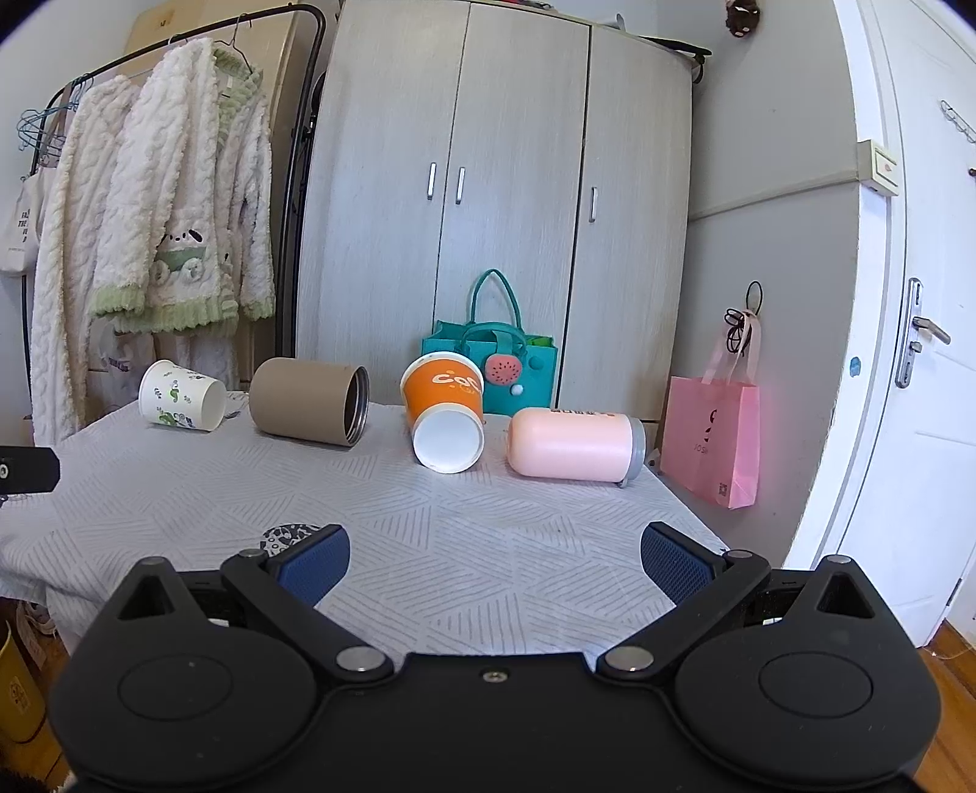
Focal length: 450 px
<question>In a copy of this image mirrored top-to-bottom, is the pink cup @ <573, 444> to the right or left of the leaf-printed paper cup @ <180, 395>?</question>
<answer>right</answer>
<question>After a quarter turn counterclockwise, is the orange cup @ <444, 410> above or below the leaf-printed paper cup @ <180, 395>?</question>
<answer>above</answer>
